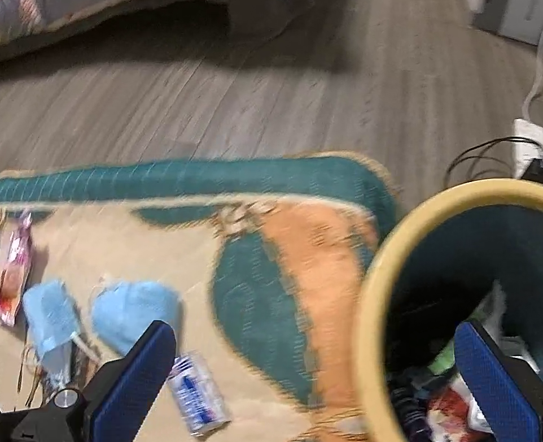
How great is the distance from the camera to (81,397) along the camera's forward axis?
67 mm

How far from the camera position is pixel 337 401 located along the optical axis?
0.652ft

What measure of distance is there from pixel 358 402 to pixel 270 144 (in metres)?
0.512

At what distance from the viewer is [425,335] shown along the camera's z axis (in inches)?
13.92

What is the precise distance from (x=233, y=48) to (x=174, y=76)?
16.6 cm

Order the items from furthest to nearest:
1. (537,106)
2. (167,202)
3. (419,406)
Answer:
(537,106) > (419,406) > (167,202)

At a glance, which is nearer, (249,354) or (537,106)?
(249,354)

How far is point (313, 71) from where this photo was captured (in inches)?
28.64

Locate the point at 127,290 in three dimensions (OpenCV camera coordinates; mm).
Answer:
(-106, 50, 236)

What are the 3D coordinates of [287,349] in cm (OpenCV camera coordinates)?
(0.9, 8.5, 22.0)

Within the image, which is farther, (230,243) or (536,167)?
(536,167)

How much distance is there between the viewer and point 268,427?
0.645 feet

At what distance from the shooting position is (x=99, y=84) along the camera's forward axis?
0.853 metres

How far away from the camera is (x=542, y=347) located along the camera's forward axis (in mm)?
289

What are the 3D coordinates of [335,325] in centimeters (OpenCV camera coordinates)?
(4.2, 7.0, 22.3)

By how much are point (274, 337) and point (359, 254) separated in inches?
3.42

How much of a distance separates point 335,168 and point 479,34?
86.8 centimetres

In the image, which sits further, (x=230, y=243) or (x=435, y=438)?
(x=435, y=438)

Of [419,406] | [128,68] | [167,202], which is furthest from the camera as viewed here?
[128,68]

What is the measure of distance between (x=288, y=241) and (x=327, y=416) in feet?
0.420

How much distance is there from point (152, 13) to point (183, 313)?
1178 millimetres

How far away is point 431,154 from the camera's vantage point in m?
0.574

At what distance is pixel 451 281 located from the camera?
0.339 m
